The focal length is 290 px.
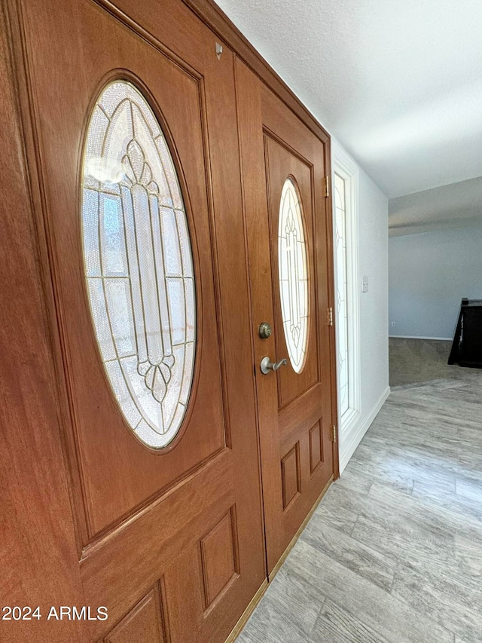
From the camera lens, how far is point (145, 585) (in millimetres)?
801

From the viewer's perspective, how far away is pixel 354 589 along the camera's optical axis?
4.36ft

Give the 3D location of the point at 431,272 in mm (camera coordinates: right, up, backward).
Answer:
(4406, 1130, -6656)

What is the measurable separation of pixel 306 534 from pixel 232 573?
69 centimetres

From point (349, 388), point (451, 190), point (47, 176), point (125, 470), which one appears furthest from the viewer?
point (451, 190)

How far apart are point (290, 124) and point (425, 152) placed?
1.43 meters

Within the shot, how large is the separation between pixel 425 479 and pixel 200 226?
7.56 feet

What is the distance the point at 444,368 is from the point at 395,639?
4335 mm

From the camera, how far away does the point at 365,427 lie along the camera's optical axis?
2723 millimetres

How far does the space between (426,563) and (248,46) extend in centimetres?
245

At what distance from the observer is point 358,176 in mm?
2361

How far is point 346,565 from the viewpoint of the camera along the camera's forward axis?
1450mm

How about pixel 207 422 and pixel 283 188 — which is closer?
pixel 207 422

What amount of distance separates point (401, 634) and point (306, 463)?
715mm

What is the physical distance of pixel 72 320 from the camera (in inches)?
25.0

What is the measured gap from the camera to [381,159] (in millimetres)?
2301

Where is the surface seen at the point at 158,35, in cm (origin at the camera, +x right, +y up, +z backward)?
(-23, 78, -79)

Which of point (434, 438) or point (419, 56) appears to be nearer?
point (419, 56)

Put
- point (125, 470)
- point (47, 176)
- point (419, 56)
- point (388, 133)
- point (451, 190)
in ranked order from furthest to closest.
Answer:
point (451, 190) > point (388, 133) > point (419, 56) > point (125, 470) > point (47, 176)

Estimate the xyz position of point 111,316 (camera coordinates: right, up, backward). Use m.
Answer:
(-0.32, 0.01, -0.72)

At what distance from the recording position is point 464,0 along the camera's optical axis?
100 centimetres

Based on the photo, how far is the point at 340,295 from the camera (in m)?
2.31

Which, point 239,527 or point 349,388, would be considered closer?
point 239,527
